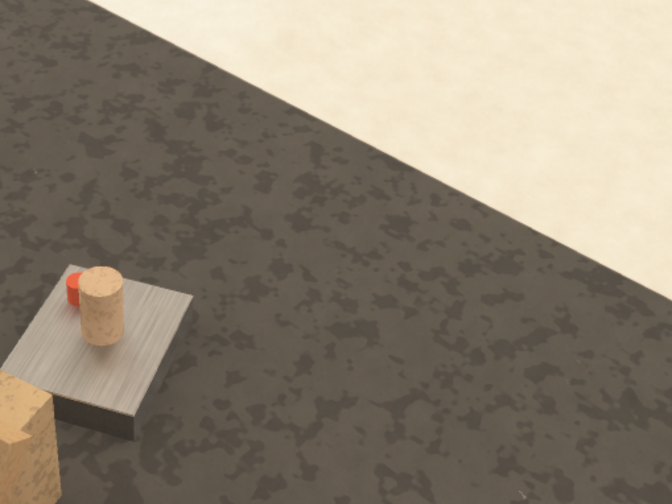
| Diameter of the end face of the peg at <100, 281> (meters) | 0.017 |
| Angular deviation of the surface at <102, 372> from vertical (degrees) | 90 |
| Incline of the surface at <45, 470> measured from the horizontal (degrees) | 90 |
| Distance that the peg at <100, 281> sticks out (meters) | 0.028 |
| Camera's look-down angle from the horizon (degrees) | 41 |
